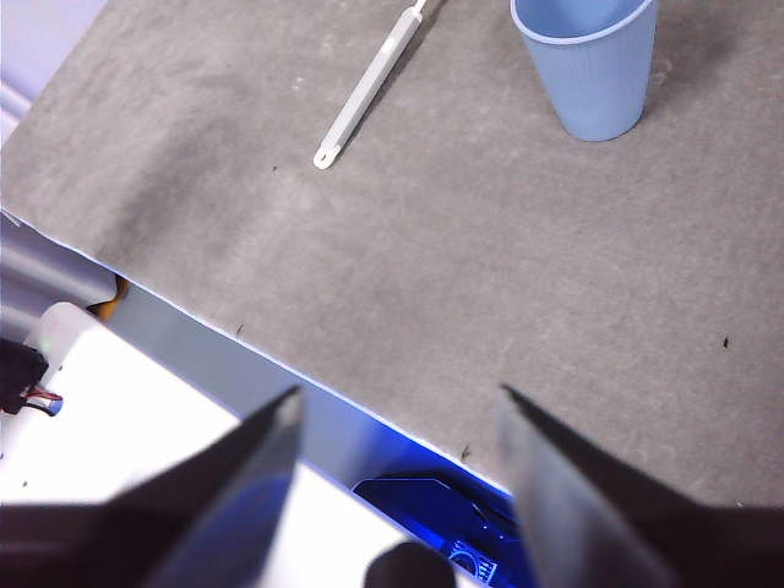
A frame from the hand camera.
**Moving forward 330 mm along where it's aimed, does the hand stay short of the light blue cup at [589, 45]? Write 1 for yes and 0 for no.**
0

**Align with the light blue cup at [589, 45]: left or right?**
right

